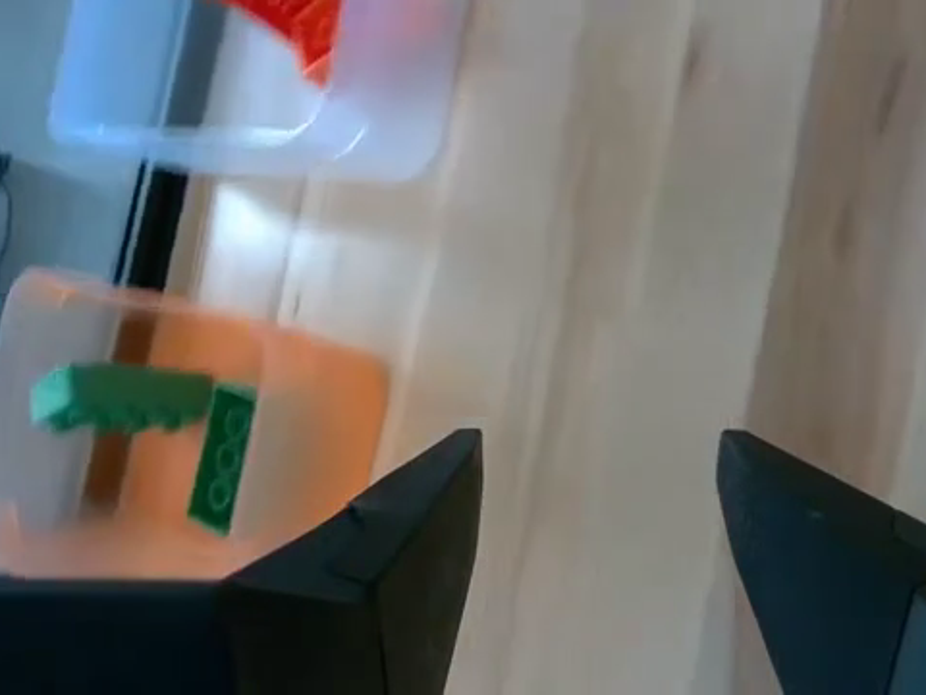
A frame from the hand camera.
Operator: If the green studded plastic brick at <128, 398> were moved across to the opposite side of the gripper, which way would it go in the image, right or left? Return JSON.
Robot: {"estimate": "right"}
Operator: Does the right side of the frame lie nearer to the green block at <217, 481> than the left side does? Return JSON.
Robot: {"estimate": "no"}
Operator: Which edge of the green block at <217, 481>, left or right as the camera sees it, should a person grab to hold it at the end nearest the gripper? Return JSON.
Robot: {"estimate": "right"}
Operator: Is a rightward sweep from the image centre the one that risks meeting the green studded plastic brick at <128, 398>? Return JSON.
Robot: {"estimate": "no"}
